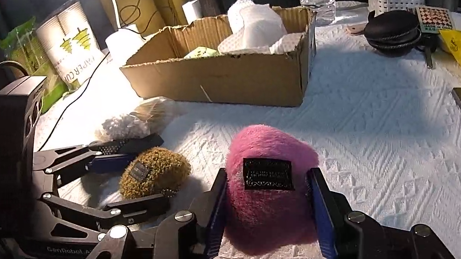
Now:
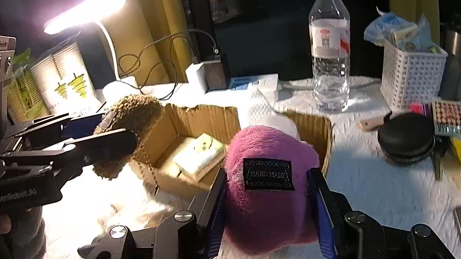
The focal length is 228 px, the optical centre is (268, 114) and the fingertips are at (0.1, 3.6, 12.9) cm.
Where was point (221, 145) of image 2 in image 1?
[214, 51]
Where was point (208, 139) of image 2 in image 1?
[203, 49]
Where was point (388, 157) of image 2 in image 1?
[376, 49]
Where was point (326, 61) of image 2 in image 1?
out of view
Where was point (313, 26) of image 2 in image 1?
out of view
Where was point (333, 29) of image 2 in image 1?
out of view
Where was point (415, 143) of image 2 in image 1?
[400, 29]
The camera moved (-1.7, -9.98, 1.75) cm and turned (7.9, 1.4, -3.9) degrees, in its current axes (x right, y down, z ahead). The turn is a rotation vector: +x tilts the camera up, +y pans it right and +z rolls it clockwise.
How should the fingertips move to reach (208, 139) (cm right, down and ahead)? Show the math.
Match in image 1: (203, 49)
Lens distortion: too large to triangulate
Estimated depth ≈ 32.0 cm
Right of the camera ≈ -8.6 cm
Down from the camera ≈ 3.8 cm
From the fingertips = (right, down, depth) - fingertips = (-8.6, 3.8, 32.0) - (0.1, 3.6, 12.9) = (-8.7, 0.2, 19.1) cm
If I closed now, would that point be between the fingertips? no
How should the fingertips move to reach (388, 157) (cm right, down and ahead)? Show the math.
Match in image 1: (376, 49)
Lens distortion: too large to triangulate
Estimated depth ≈ 27.3 cm
Right of the camera ≈ 16.2 cm
Down from the camera ≈ 5.9 cm
From the fingertips = (right, down, depth) - fingertips = (16.2, 5.9, 27.3) - (0.1, 3.6, 12.9) = (16.1, 2.3, 14.4) cm
If I closed now, would that point be between the fingertips? no
